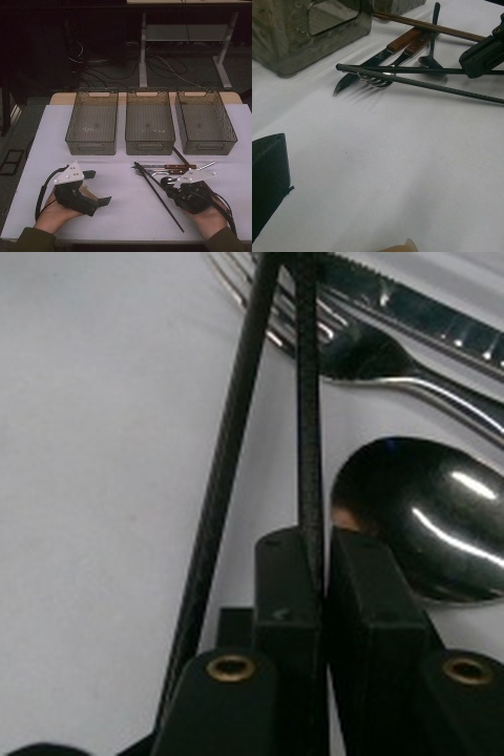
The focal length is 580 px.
### Determine whether the spot at (360,572) is positioned farther from the camera than the spoon @ (438,521). Return a boolean.
false

### What distance is the spot at (127,727) from the camera at?
0.118 m

### quick q: the spot at (401,673) farther from cam than the spot at (234,427)? Return a boolean.
false

### does the spot at (258,424) sit closer to the lens than the spot at (253,719) does
Return a boolean.
false

